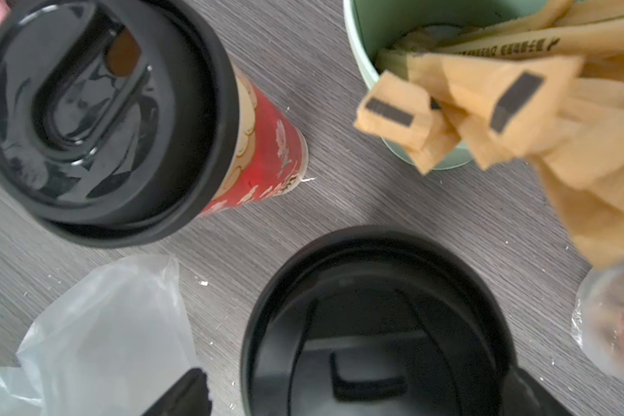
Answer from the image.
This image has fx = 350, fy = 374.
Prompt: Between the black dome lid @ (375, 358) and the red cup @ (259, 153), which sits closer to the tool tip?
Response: The black dome lid.

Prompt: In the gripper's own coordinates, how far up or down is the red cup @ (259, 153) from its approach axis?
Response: 3.0 cm up.

